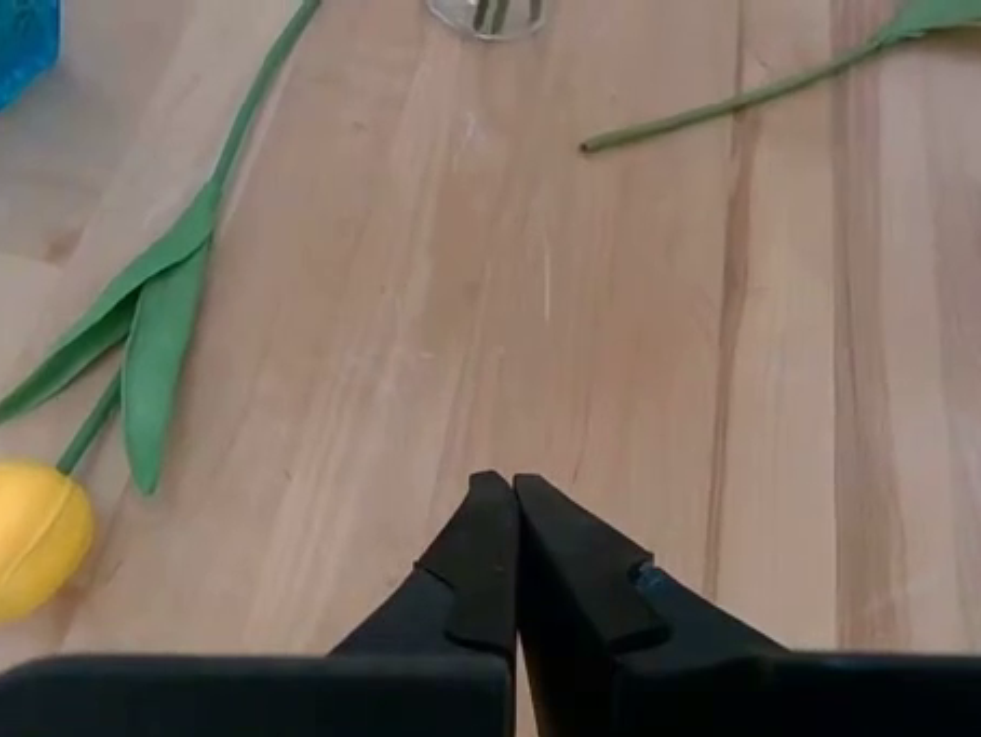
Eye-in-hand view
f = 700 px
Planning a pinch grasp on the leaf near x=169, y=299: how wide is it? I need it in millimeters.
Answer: To grasp the leaf near x=169, y=299, the gripper must open about 17 millimeters.
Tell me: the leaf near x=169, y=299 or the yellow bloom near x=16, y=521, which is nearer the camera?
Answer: Of the leaf near x=169, y=299 and the yellow bloom near x=16, y=521, the shallower in depth is the yellow bloom.
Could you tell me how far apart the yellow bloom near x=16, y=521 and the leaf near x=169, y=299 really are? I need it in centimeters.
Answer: The yellow bloom near x=16, y=521 and the leaf near x=169, y=299 are 8.5 centimeters apart.
